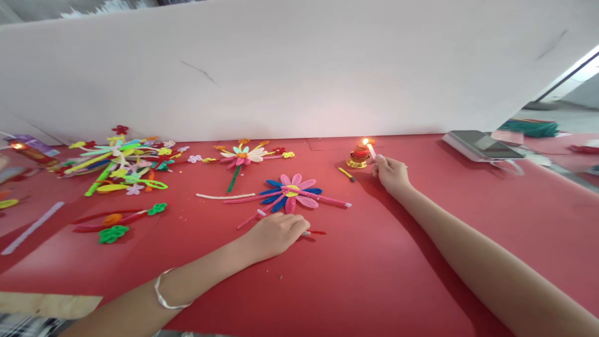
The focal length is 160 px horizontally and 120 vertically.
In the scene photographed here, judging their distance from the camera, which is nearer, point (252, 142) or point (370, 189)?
point (370, 189)

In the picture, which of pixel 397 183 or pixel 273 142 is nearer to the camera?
pixel 397 183

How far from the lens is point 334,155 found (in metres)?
0.507

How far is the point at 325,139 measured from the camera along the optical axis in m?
0.579

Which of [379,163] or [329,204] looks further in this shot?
[379,163]

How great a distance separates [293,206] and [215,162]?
11.99 inches

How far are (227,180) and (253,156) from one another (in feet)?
0.403

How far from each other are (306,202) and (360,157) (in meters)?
0.211

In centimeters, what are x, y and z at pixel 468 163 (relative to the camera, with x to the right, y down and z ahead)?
(43.3, -1.6, 47.9)

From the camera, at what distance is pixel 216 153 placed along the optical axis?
1.647 feet

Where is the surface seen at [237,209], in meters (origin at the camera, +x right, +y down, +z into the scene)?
(-0.136, 0.119, 0.333)

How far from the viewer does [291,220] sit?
263 millimetres

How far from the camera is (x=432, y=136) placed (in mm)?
589

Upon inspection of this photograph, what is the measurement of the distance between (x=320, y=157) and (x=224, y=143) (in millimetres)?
349

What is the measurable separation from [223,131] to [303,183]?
40.2 cm

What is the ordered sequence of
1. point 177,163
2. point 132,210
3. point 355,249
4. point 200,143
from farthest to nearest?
point 200,143 → point 177,163 → point 132,210 → point 355,249

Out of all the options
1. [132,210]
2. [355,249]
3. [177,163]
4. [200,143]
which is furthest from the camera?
[200,143]

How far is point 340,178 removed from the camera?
0.425 m

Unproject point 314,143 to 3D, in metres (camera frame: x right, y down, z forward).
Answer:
(0.049, -0.112, 0.561)

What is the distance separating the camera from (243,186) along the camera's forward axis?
0.389m

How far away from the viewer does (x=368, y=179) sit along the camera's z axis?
423 millimetres

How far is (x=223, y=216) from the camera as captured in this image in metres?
0.318

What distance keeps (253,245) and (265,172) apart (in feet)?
0.826
